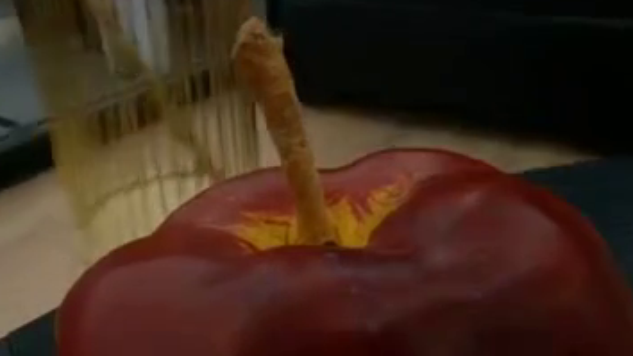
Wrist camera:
Compute the depth of the amber cup @ 136,86 in camera coordinates. Answer: 182 millimetres
How far away does the surface at 356,253 sit from the point where this was shot? Answer: 69 millimetres
The surface at 204,76 or the apple @ 358,346: which one is nearer the camera? Answer: The apple @ 358,346
